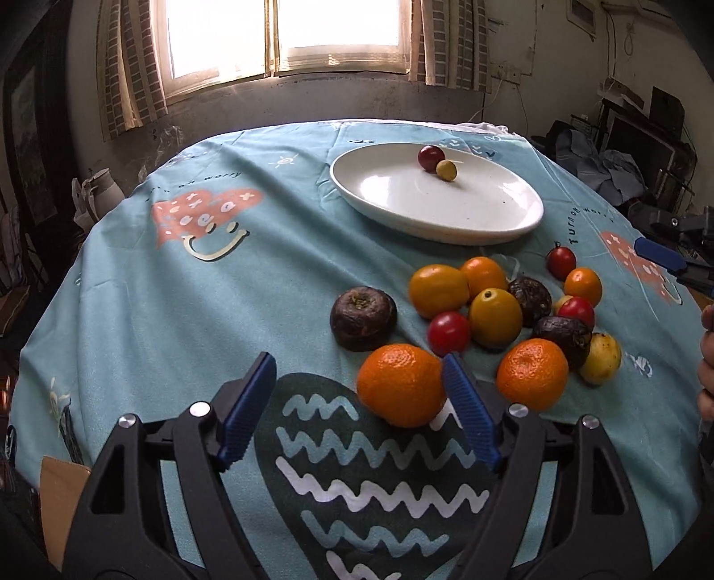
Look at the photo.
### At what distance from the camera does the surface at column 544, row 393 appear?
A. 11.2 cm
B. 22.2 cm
A

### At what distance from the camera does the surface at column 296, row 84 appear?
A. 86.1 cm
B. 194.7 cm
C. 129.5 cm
A

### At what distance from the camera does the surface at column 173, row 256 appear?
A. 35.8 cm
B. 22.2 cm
B

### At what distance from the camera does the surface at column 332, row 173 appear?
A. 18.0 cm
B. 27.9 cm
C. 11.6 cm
B

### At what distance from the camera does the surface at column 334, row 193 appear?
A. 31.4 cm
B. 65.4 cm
A

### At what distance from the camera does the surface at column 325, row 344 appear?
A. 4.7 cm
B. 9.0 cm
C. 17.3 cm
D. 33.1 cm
C

